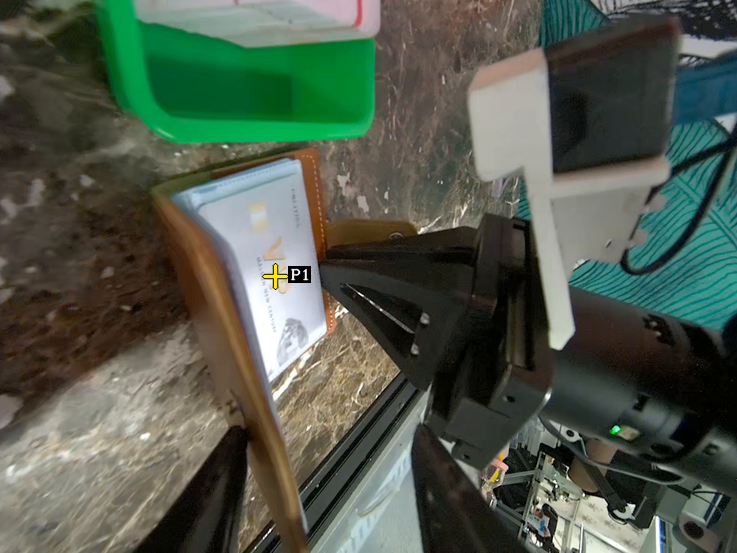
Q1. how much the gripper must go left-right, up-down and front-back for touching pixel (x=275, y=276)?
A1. 22 mm to the left, 13 mm up and 71 mm forward.

